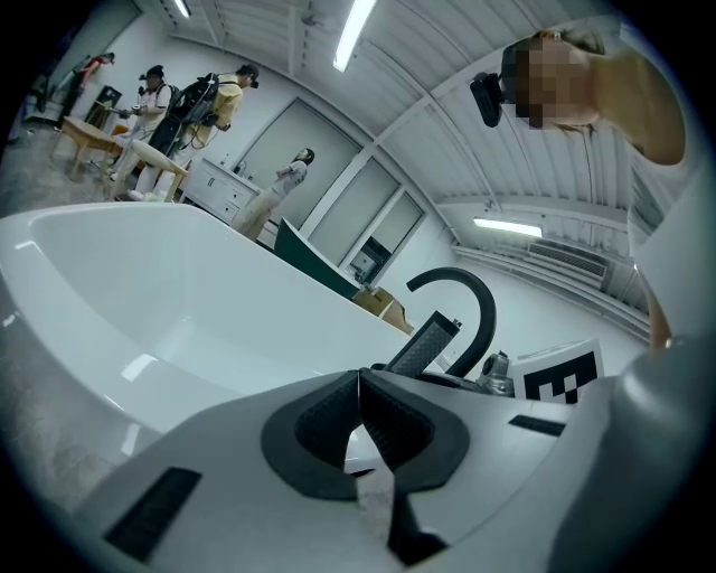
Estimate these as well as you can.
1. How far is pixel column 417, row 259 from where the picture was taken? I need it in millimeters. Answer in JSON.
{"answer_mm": 3741}
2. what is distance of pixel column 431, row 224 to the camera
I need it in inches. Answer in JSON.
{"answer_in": 140.0}
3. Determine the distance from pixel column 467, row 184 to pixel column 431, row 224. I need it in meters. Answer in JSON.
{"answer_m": 1.317}
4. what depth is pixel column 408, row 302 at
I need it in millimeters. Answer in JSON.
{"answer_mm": 4062}
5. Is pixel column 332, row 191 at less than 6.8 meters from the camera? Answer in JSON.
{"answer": true}
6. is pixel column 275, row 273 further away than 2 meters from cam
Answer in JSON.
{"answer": false}
